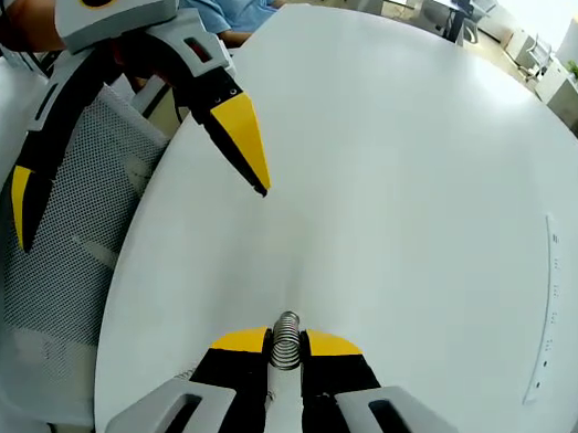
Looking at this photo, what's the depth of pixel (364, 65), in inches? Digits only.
11.8

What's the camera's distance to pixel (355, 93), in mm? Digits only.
276

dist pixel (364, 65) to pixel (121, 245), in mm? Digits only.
431

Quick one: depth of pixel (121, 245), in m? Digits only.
0.236

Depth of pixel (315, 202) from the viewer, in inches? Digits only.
8.8

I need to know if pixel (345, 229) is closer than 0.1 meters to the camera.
No.

